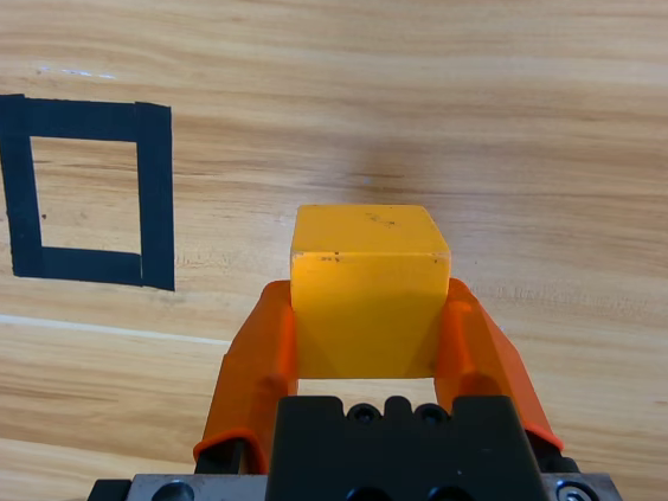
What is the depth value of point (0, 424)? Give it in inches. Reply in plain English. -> In this image, the depth of point (0, 424) is roughly 12.2 in.
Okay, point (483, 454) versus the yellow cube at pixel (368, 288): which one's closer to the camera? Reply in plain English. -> Out of point (483, 454) and the yellow cube at pixel (368, 288), closest to the camera is point (483, 454).
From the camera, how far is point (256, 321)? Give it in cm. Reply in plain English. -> The camera sees point (256, 321) at a depth of 11.9 cm.
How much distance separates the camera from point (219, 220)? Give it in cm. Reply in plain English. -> Along the camera's viewing axis, point (219, 220) is 25.8 cm out.
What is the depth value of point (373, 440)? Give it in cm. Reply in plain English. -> Seen from the camera, point (373, 440) lies at a depth of 7.3 cm.
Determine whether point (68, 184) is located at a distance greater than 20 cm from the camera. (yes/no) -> yes
